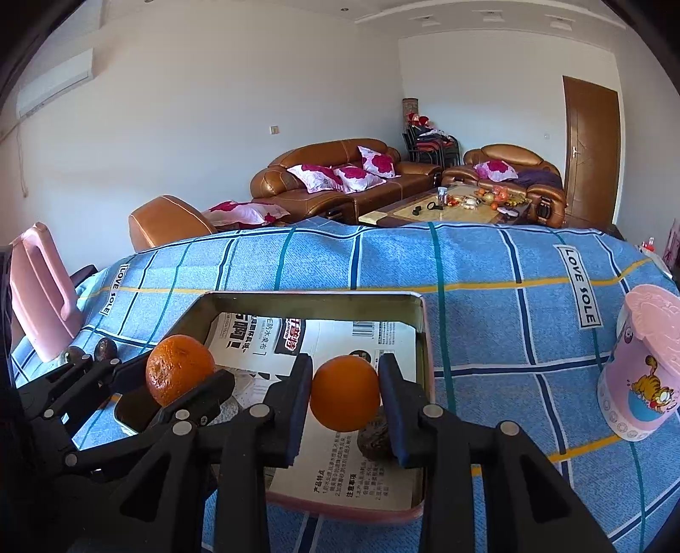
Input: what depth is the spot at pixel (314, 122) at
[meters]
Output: 2.514 m.
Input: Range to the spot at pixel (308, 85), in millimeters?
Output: 2263 mm.
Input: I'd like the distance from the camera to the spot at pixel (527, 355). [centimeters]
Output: 17.3 cm.
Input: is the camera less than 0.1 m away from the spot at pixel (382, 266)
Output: Nope.
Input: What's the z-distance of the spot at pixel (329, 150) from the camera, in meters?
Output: 2.511 m.
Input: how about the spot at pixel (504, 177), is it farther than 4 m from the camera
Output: Nope.
